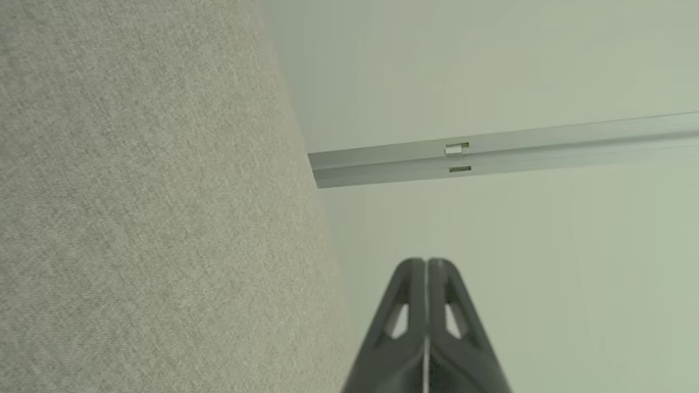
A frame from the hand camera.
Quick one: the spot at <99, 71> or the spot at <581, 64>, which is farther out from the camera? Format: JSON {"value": "spot at <581, 64>"}
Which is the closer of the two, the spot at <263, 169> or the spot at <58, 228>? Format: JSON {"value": "spot at <58, 228>"}
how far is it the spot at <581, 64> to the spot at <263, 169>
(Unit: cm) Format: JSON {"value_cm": 51.9}
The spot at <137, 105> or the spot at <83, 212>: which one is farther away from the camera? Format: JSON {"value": "spot at <137, 105>"}
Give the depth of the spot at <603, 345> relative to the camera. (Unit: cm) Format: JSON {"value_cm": 90.3}
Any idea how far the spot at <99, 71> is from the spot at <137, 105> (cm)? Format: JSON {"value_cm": 2.2}
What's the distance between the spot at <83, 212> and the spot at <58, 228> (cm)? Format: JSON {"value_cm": 1.2}
